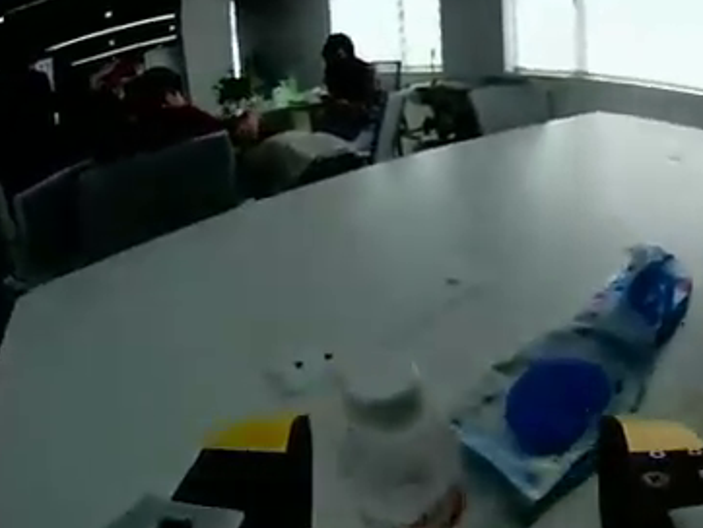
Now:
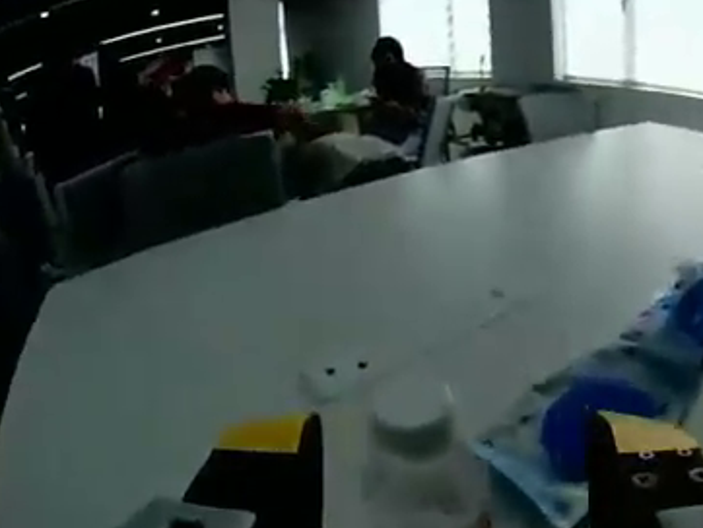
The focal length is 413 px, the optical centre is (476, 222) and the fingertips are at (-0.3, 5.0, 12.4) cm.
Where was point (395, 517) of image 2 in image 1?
[374, 491]
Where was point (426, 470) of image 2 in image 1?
[402, 444]
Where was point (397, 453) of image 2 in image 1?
[374, 426]
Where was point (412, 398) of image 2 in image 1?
[381, 372]
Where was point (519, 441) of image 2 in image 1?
[484, 419]
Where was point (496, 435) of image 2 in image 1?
[462, 415]
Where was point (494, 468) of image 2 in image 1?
[465, 446]
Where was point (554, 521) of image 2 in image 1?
[525, 491]
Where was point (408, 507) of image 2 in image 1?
[387, 482]
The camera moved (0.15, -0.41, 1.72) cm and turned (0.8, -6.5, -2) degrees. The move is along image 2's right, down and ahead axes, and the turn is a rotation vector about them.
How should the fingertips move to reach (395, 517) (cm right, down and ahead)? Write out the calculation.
Same point in image 1: (374, 491)
Lens distortion: too large to triangulate
Depth by eye ≈ 14.4 cm
Right of the camera ≈ -3.6 cm
Down from the camera ≈ 12.9 cm
From the fingertips = (right, down, depth) - fingertips = (-3.6, 12.9, 14.4) - (-0.3, 5.0, 12.4) = (-3.3, 7.9, 2.0) cm
If I closed now, would that point be between the fingertips? no
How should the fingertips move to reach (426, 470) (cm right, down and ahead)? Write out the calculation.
Same point in image 1: (402, 444)
Lens distortion: too large to triangulate
Depth by eye ≈ 14.0 cm
Right of the camera ≈ -2.0 cm
Down from the camera ≈ 9.7 cm
From the fingertips = (right, down, depth) - fingertips = (-2.0, 9.7, 14.0) - (-0.3, 5.0, 12.4) = (-1.7, 4.7, 1.6) cm
If I closed now, would that point be between the fingertips? no
